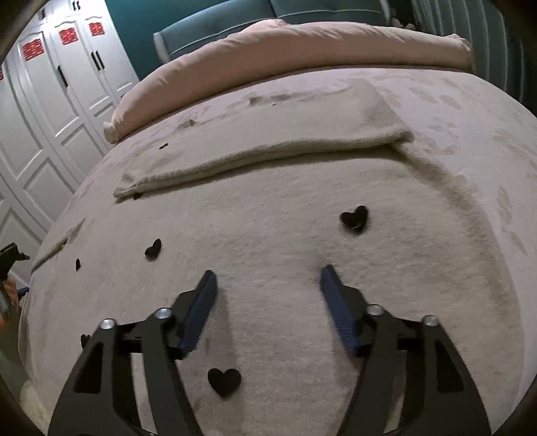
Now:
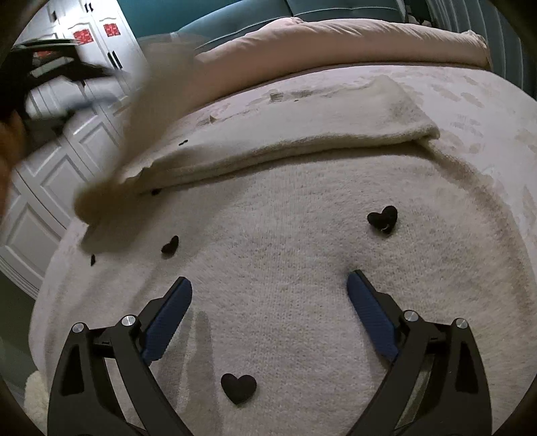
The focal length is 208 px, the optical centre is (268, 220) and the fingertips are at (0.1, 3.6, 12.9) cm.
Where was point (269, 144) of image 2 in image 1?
[246, 149]
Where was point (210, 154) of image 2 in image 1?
[190, 159]
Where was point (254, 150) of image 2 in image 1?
[232, 155]
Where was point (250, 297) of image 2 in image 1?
[229, 295]
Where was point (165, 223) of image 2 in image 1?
[148, 227]
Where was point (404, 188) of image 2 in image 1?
[376, 189]
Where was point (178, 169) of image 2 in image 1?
[160, 173]
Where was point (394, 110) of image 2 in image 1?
[368, 114]
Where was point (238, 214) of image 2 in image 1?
[217, 217]
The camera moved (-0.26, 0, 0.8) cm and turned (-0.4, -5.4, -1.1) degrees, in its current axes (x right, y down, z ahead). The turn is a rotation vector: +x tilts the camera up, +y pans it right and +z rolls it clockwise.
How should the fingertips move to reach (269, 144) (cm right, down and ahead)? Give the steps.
Match in image 1: (246, 149)
Lens distortion: small
Corrected for the turn = (246, 149) rotated by (0.4, 5.4, 1.1) degrees = (267, 148)
Parallax in y = 148 − 144 = 4 px, too small to triangulate
Depth ≈ 19.9 cm
Right of the camera ≈ 0.1 cm
Down from the camera ≈ -7.7 cm
Offset = (right, down, depth) − fingertips = (0.1, -7.7, 19.9) − (0.1, 3.6, 12.9) = (0.0, -11.3, 7.0) cm
If I closed now, would that point be between the fingertips? no
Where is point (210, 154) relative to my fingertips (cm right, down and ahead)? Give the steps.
Match in image 1: (190, 159)
Lens distortion: small
Corrected for the turn = (190, 159) rotated by (0.4, 5.4, 1.1) degrees = (213, 158)
Parallax in y = 158 − 154 = 4 px, too small to triangulate
Depth ≈ 24.4 cm
Right of the camera ≈ -7.2 cm
Down from the camera ≈ -8.2 cm
Offset = (right, down, depth) − fingertips = (-7.2, -8.2, 24.4) − (0.1, 3.6, 12.9) = (-7.3, -11.8, 11.5) cm
If I closed now, would that point be between the fingertips? no
